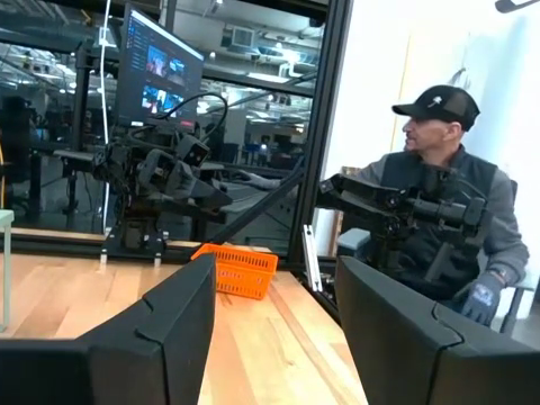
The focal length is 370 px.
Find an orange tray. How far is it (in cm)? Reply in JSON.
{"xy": [244, 268], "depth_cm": 63.8}
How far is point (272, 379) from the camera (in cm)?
41.9
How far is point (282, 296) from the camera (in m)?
0.651
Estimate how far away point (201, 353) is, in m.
0.087
